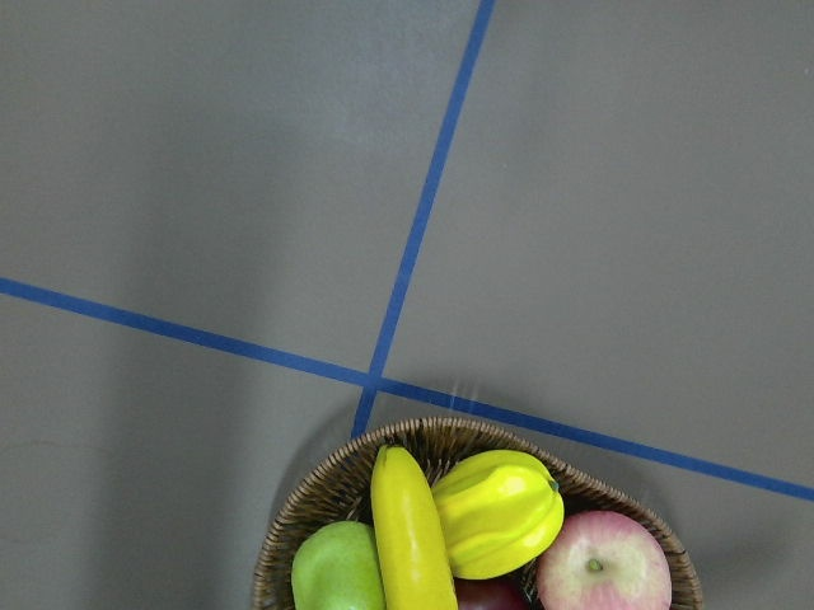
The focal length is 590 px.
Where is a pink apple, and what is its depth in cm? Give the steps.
Position in the image: (603, 564)
Edges: (539, 560), (665, 560)
Span in pixels = 665 - 539 = 126 px
True span ≈ 7.8 cm
Distance from the camera = focal length · true span / span in pixels = 590 · 7.8 / 126 = 36.5 cm
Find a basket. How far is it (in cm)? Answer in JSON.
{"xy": [335, 492], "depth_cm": 39.1}
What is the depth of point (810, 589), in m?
0.461
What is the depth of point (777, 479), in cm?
45.5
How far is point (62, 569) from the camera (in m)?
0.389
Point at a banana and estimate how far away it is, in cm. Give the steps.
Position in the image: (416, 575)
Edges: (375, 535), (440, 524)
Span in pixels = √((440 - 375)² + (535 - 524)²) = 66 px
True span ≈ 3.8 cm
Distance from the camera = focal length · true span / span in pixels = 590 · 3.8 / 66 = 34.0 cm
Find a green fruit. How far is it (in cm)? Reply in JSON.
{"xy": [335, 568], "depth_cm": 34.7}
